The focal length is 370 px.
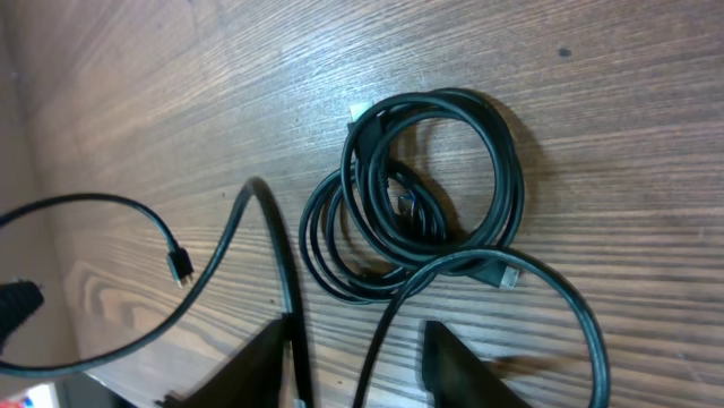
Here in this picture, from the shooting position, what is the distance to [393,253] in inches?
8.15

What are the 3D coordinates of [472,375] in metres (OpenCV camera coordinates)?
(0.020, 0.031, 0.065)

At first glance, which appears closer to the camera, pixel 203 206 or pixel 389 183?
pixel 389 183

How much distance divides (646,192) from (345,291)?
17.6cm

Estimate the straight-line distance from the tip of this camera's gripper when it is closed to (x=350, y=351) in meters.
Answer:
0.201

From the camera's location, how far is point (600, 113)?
6.37 inches

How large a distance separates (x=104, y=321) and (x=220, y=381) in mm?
711

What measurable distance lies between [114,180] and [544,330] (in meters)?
0.532

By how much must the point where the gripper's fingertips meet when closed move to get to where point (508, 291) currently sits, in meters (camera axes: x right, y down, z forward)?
(0.082, 0.013, 0.105)

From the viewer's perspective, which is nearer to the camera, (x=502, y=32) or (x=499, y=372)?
(x=502, y=32)

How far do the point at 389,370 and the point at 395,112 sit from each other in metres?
0.176

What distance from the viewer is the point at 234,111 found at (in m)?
0.316

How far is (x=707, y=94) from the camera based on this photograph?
14.1 cm

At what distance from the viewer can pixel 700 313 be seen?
6.01 inches

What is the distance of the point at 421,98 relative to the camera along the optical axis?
0.191 metres

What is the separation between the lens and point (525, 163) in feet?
0.603

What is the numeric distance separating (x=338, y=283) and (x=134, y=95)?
0.349 meters

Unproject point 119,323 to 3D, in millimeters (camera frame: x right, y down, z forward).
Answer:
(-378, 190, 575)

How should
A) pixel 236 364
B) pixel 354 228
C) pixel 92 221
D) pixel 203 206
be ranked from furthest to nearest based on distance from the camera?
1. pixel 92 221
2. pixel 203 206
3. pixel 354 228
4. pixel 236 364

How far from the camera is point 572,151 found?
171 mm

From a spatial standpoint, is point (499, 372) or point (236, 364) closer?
point (236, 364)

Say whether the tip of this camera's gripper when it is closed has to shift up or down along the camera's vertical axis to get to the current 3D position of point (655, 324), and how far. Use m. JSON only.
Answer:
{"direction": "down", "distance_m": 0.019}

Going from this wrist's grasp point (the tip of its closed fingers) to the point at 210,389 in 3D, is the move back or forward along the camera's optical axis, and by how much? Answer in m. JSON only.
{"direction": "back", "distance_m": 0.035}

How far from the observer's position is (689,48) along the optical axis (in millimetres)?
142

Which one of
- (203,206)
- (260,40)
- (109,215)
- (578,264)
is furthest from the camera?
(109,215)

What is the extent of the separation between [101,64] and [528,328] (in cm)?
55.2

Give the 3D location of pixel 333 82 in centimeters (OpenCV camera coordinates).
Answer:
(-1.7, -8.2, 24.8)
